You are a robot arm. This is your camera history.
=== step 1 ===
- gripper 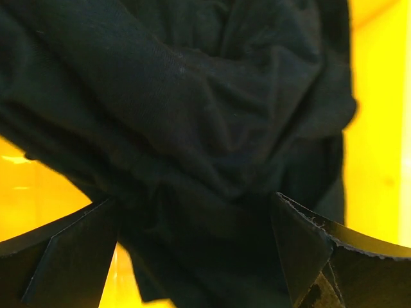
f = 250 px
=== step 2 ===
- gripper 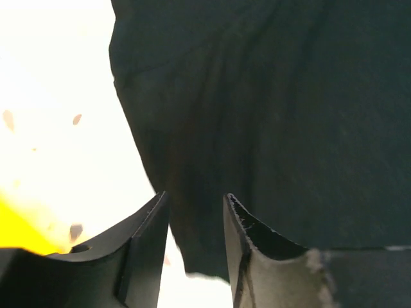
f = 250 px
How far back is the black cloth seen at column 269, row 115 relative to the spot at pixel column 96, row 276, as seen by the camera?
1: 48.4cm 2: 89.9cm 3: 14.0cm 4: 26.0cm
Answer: 3
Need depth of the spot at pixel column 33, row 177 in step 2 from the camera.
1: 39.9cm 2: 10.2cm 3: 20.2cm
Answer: 3
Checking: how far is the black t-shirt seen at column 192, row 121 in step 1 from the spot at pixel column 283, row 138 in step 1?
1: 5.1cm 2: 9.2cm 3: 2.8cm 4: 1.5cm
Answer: 1
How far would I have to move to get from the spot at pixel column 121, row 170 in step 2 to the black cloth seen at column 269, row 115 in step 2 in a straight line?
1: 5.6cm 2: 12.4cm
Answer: 2
